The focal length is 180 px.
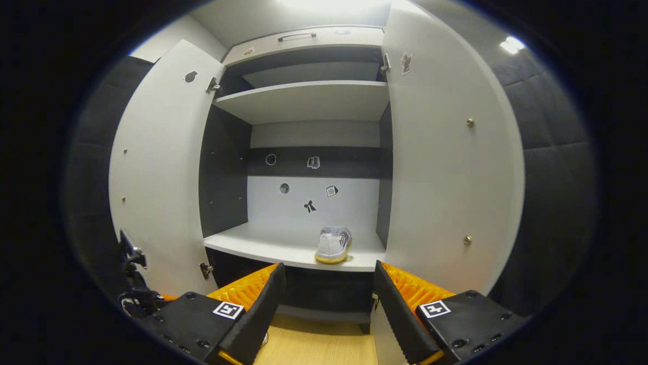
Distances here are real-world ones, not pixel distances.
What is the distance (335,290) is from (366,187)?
1.385 feet

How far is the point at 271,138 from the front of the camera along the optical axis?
0.67m

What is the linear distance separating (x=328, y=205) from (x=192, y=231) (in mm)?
469

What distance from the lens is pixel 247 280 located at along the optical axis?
103 mm

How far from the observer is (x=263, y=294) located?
0.09 meters

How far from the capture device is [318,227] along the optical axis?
639mm

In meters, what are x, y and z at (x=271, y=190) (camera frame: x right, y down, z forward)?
(-0.204, 0.034, 0.660)

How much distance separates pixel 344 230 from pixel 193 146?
50.4 centimetres

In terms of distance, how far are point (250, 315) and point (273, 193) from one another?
620mm

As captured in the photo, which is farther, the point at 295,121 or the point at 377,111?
the point at 295,121

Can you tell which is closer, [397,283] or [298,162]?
[397,283]

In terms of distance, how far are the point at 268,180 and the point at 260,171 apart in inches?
2.16

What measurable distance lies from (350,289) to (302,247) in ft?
0.81

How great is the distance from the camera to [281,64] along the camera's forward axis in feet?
1.49

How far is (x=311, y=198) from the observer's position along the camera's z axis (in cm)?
64.5

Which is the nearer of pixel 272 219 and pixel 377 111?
pixel 377 111

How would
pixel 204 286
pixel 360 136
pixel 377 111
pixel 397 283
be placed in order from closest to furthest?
pixel 397 283, pixel 204 286, pixel 377 111, pixel 360 136

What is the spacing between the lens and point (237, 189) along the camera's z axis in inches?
23.49

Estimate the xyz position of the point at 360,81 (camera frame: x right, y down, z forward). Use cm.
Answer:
(8.7, -29.0, 37.0)

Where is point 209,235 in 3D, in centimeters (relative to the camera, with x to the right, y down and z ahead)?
(-34.8, 17.4, 43.0)

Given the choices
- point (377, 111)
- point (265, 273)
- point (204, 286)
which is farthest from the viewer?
point (377, 111)

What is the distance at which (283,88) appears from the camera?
39.3 cm

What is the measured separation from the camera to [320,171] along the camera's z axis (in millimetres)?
645
